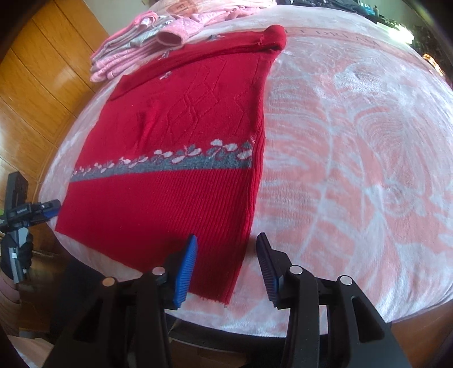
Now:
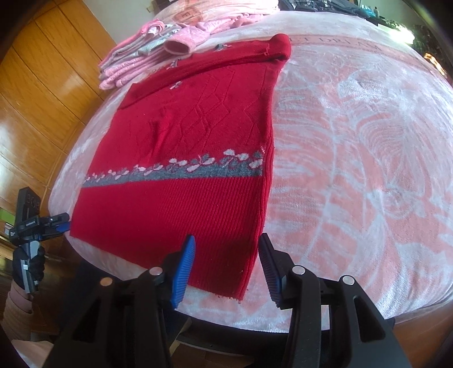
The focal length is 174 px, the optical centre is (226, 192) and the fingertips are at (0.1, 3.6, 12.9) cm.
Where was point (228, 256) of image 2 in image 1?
[213, 255]
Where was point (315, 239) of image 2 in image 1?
[309, 238]
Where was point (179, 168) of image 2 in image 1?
[164, 159]
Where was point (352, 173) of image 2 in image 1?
[350, 167]
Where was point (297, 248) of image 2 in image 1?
[289, 247]
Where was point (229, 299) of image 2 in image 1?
[214, 302]
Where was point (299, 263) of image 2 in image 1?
[295, 263]
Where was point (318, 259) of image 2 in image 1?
[313, 260]
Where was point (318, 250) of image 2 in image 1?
[313, 250]
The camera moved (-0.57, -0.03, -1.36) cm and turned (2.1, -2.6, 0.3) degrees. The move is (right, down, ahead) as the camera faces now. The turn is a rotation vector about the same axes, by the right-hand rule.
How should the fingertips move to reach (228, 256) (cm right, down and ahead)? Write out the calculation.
Match in image 1: (213, 255)
Lens distortion: small
With the camera's turn undone = (213, 255) rotated by (-2.1, 2.6, -0.3) degrees = (221, 262)
Disparity in x = 221 − 228 = -7 px, too small to triangulate
Depth ≈ 14.7 cm
Right of the camera ≈ 0.2 cm
Down from the camera ≈ 5.7 cm
From the fingertips = (right, down, depth) − fingertips = (0.2, 5.7, 14.7) − (0.1, 3.6, 12.9) = (0.1, 2.1, 1.8) cm
If I closed now, would that point be between the fingertips? no
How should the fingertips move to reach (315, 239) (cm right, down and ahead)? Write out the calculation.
Match in image 1: (309, 238)
Lens distortion: too large to triangulate
Depth ≈ 12.5 cm
Right of the camera ≈ 7.2 cm
Down from the camera ≈ 3.9 cm
From the fingertips = (right, down, depth) − fingertips = (7.2, 3.9, 12.5) − (0.1, 3.6, 12.9) = (7.1, 0.3, -0.4) cm
If I closed now, would that point be between the fingertips? no
